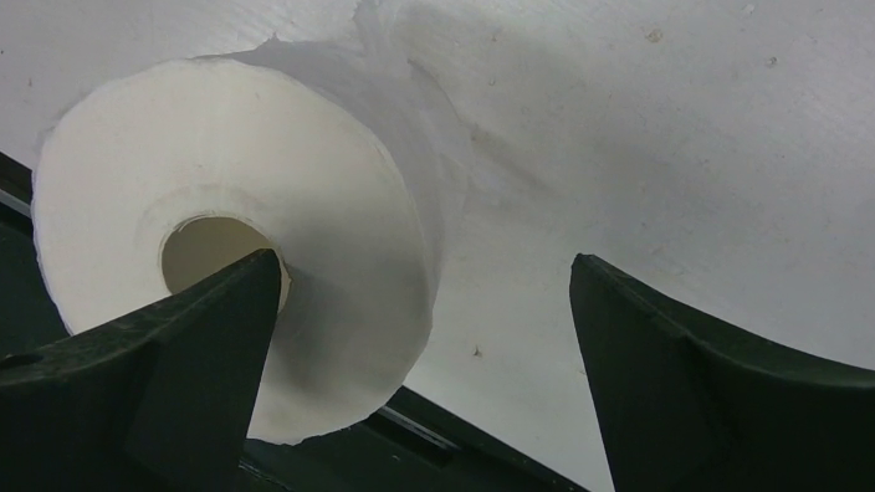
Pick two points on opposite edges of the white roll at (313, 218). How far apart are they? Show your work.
Real size ≈ 15.0 cm
Opposite edges: (65, 322), (466, 155)
Size in the image = √((466 − 65)² + (322 − 155)²) = 434 px
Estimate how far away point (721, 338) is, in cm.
8.5
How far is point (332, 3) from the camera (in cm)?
21.6
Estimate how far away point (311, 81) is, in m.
0.129
